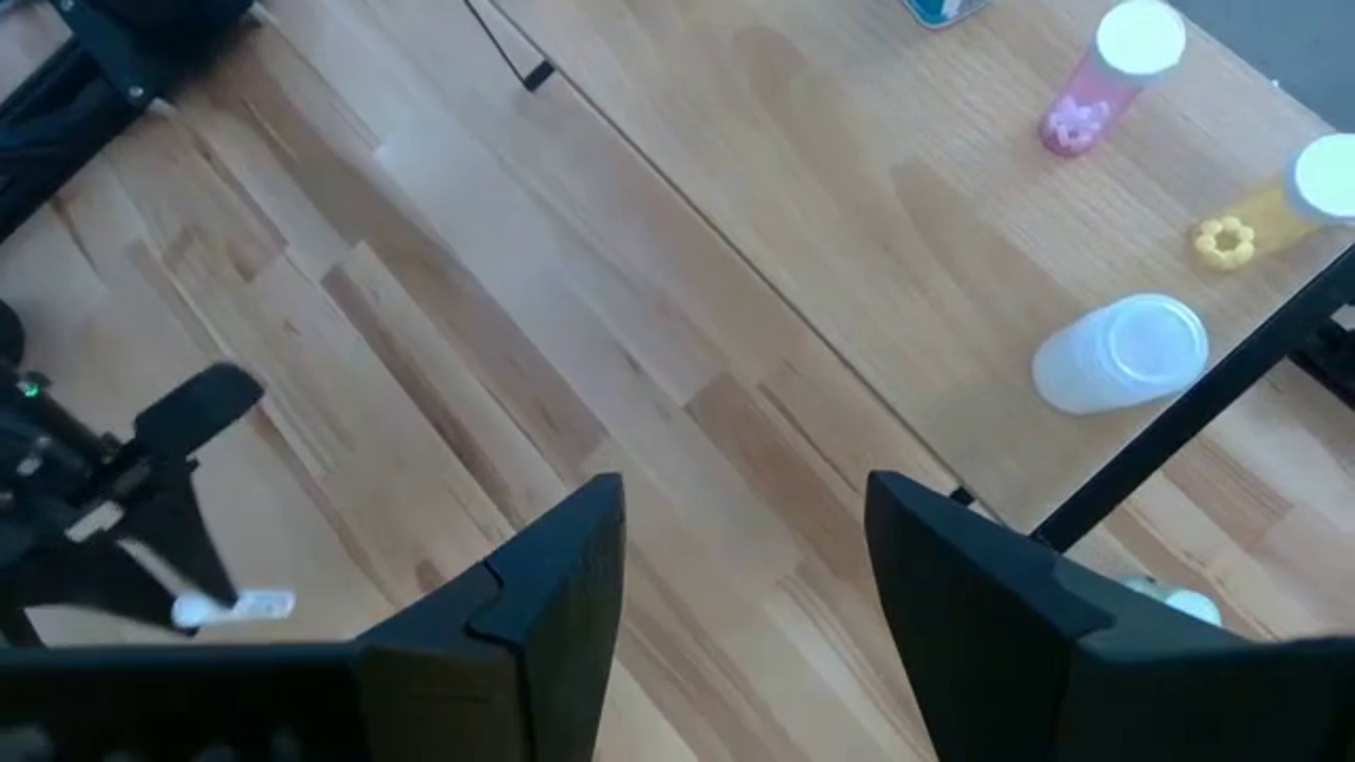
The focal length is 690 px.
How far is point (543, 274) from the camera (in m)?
0.47
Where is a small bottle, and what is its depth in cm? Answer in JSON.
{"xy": [1301, 202], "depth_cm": 20.6}
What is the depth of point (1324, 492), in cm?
37.7
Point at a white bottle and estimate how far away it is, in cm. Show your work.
Location: (1127, 358)
Endpoints: (1106, 308), (1134, 405)
Size in pixels = sqrt((1134 - 1106)^2 + (405 - 308)^2) = 101 px
Real size ≈ 3.1 cm
Distance = focal length * real size / size in pixels = 690 * 3.1 / 101 = 21.2 cm
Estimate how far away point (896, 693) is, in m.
0.40
